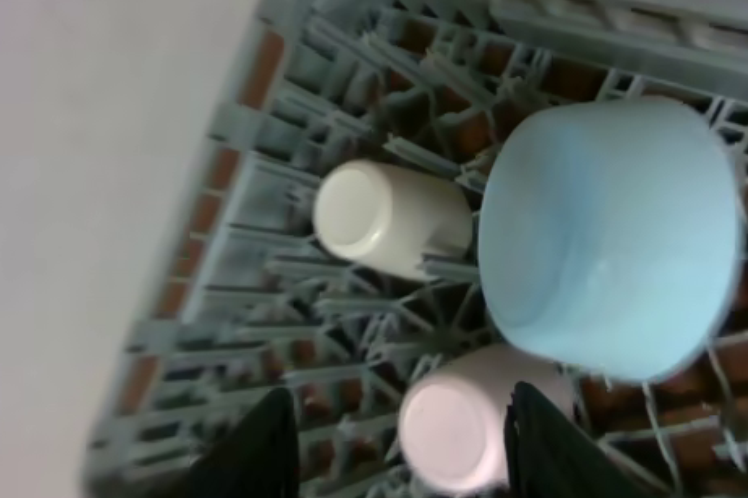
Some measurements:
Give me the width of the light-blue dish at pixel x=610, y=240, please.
9.9 centimeters
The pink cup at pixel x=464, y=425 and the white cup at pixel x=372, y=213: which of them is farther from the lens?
the white cup
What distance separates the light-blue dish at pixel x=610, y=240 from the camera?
17.4 centimeters
